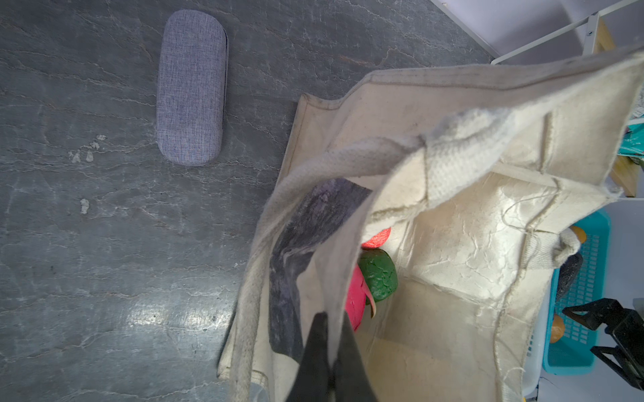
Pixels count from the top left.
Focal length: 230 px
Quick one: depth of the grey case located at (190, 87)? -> roughly 24.1 centimetres
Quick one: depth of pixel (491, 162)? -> roughly 7.5 centimetres
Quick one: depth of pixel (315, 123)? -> roughly 33.1 centimetres
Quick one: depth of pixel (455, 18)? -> roughly 47.0 centimetres
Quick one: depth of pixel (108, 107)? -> roughly 23.9 centimetres
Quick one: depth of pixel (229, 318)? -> roughly 29.0 centimetres
